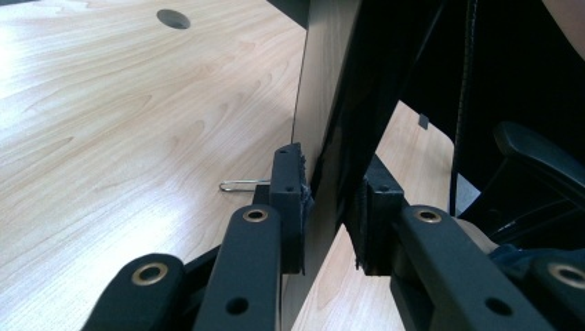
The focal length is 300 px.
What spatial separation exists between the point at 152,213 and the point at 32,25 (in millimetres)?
269

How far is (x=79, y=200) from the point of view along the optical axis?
0.25 metres

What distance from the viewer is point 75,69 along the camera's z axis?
326mm

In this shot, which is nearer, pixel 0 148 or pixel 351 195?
pixel 351 195

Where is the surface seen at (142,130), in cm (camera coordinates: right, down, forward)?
(-15.9, -3.7, 31.6)

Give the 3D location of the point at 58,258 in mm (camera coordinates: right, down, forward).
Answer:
(-174, 69, 221)

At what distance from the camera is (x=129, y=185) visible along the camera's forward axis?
0.28m

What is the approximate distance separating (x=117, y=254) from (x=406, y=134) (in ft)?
1.59

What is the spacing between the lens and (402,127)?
0.56m

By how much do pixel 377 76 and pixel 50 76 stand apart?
368 mm

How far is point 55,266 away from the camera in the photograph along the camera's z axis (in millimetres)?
218

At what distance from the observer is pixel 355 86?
7.0 centimetres

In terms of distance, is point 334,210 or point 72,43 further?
point 72,43

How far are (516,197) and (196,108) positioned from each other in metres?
0.56

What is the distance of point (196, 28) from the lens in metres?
0.47

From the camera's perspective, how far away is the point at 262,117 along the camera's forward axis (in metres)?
0.41

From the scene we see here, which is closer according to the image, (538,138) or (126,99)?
(126,99)
